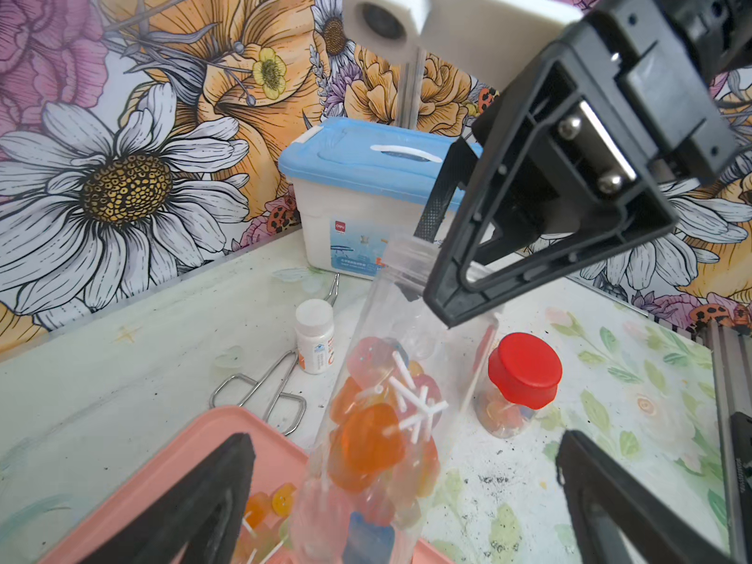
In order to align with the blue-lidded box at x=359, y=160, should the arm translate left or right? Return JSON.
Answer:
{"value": "left"}
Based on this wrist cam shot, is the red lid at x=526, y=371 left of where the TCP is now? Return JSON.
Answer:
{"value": false}
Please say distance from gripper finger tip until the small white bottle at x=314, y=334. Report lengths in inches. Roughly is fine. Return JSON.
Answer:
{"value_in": 11}
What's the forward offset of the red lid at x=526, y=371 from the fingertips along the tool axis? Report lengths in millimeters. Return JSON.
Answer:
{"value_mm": 177}
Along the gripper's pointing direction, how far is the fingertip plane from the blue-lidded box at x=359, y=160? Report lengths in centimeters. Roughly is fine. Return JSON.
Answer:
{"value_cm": 42}
